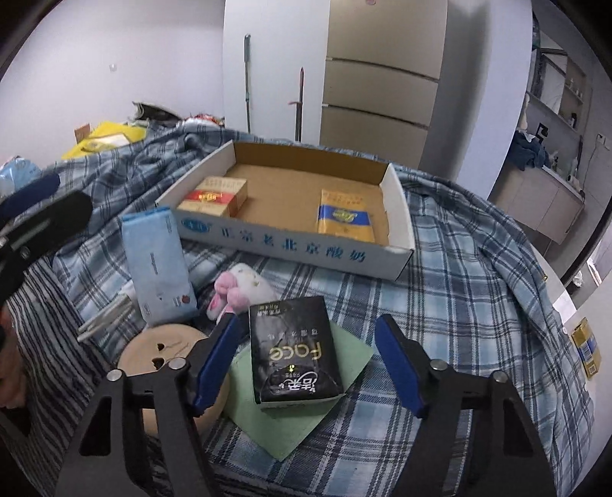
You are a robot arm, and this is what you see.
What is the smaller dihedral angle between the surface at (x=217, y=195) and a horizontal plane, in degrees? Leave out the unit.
3

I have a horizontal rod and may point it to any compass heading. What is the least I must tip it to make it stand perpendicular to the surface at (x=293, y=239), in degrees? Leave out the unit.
5

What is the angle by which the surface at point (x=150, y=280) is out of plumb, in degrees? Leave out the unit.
47

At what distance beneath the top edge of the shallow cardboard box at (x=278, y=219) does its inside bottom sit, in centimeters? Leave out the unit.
3.9

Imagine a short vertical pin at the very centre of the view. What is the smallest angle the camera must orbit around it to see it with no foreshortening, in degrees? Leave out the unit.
44

